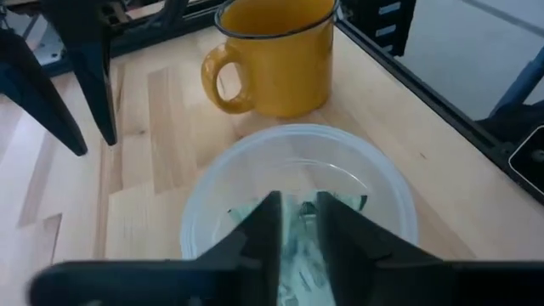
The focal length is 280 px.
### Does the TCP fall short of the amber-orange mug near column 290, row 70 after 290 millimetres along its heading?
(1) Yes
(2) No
(2) No

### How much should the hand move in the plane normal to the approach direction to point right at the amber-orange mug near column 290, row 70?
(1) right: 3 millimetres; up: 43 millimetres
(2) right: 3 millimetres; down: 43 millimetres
(1) right: 3 millimetres; up: 43 millimetres

